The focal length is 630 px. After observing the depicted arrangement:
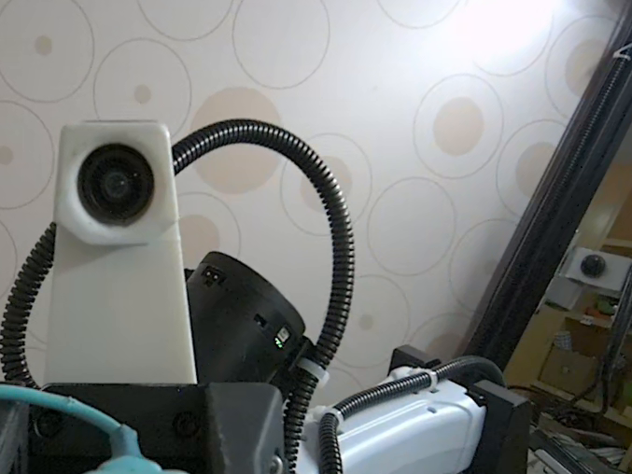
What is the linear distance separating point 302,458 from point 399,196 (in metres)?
0.47

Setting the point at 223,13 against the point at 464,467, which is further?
the point at 223,13

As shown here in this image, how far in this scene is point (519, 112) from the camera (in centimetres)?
82.3

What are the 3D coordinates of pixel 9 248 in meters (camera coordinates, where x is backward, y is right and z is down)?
(-0.625, -0.327, 0.008)

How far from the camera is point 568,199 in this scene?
2.689 feet

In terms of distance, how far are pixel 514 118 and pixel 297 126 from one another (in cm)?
25.1

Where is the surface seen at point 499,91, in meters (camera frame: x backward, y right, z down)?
(-0.812, 0.188, -0.143)

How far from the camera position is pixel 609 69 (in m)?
0.84

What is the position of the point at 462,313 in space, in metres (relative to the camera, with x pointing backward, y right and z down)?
(-0.823, 0.163, 0.091)

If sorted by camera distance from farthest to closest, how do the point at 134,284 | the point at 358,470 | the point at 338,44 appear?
the point at 338,44 > the point at 358,470 > the point at 134,284

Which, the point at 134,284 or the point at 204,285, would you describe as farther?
the point at 204,285

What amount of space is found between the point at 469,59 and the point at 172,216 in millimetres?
668

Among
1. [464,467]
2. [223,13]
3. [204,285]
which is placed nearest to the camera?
[204,285]

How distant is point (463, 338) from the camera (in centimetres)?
82.6

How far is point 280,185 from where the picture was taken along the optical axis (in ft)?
2.39

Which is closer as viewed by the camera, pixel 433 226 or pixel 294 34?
pixel 294 34

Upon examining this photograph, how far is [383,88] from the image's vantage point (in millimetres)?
764

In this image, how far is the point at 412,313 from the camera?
2.626ft

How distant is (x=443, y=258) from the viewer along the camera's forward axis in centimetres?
80.8

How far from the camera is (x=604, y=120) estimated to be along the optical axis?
824 mm

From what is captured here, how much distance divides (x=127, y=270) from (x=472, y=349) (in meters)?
0.68

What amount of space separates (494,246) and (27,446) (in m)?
0.72

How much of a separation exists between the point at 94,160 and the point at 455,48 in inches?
26.41
